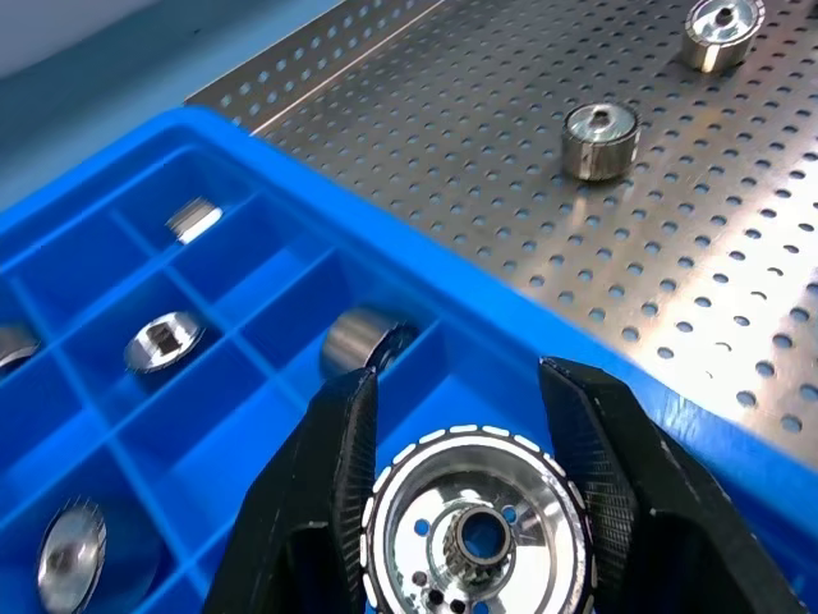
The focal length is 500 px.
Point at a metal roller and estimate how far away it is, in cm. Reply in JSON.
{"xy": [601, 131], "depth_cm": 26.2}
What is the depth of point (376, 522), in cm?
8.1
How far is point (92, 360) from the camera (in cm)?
21.5
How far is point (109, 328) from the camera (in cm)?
21.4
